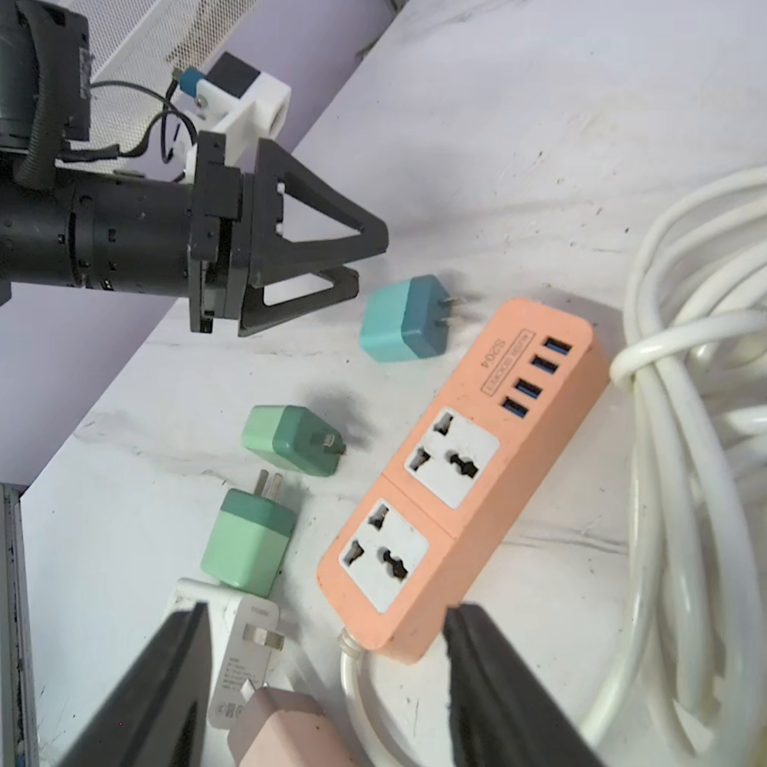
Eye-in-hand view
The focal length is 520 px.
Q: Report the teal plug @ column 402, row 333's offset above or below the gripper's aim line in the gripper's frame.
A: down by 3.8cm
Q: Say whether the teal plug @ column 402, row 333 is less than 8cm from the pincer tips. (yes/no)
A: no
